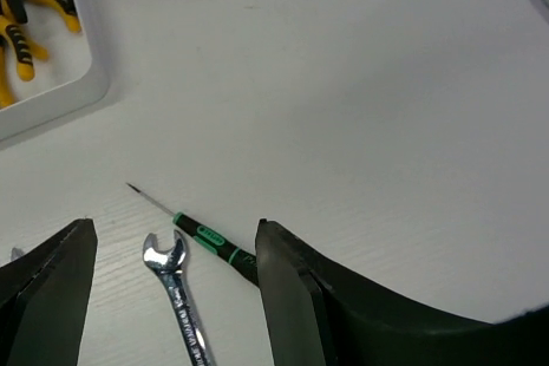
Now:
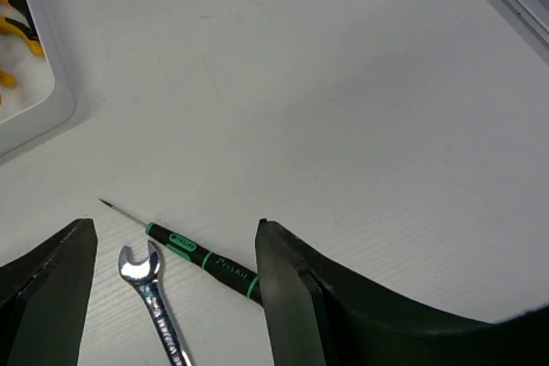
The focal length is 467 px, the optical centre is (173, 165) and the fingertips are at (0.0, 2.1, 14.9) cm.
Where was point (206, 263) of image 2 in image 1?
[232, 259]
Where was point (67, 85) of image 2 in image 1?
[102, 65]
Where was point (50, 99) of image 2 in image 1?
[84, 78]
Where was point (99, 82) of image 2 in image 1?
[134, 64]
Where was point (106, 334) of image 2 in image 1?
[125, 320]
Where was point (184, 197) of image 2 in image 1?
[214, 190]
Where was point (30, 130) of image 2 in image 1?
[61, 107]
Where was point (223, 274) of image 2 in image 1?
[249, 271]
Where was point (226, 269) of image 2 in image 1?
[253, 267]
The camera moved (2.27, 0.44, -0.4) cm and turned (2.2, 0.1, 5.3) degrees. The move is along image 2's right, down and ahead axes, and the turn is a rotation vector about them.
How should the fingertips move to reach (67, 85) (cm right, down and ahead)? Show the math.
In image 1: (102, 65)
Lens distortion: small
Without the rotation = (102, 65) rotated by (-2.2, -0.1, -5.3) degrees = (94, 91)
Parallax in x = 94 - 67 = 27 px
Pixels from centre = 94 - 173 = -79 px
Depth = (focal length * move right - pixels from centre * move ahead) / parallax = (467 * 2.27 - (-79) * (-0.4)) / 27 = (1060.09 - 31.6) / 27 = 1028.49 / 27 = 38.1 cm
Right of the camera = (x - centre x) * depth / focal length = (67 - 173) * 38.1 / 467 = -8.6 cm
Down from the camera = (y - centre y) * depth / focal length = (85 - 165) * 38.1 / 467 = -6.5 cm
Offset = (right, down, depth) - fingertips = (-8.6, -6.5, 38.1) - (0.0, 2.1, 14.9) = (-8.6, -8.6, 23.2) cm
Between the fingers? no
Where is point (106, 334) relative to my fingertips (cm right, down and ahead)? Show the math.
In image 1: (125, 320)
Lens distortion: small
Without the rotation = (125, 320) rotated by (-2.2, -0.1, -5.3) degrees = (139, 344)
Parallax in x = 139 - 106 = 33 px
Pixels from centre = 139 - 173 = -34 px
Depth = (focal length * move right - pixels from centre * move ahead) / parallax = (467 * 2.27 - (-34) * (-0.4)) / 33 = (1060.09 - 13.6) / 33 = 1046.49 / 33 = 31.7 cm
Right of the camera = (x - centre x) * depth / focal length = (106 - 173) * 31.7 / 467 = -4.5 cm
Down from the camera = (y - centre y) * depth / focal length = (334 - 165) * 31.7 / 467 = 11.5 cm
Offset = (right, down, depth) - fingertips = (-4.5, 11.5, 31.7) - (0.0, 2.1, 14.9) = (-4.5, 9.4, 16.8) cm
Between the fingers? no
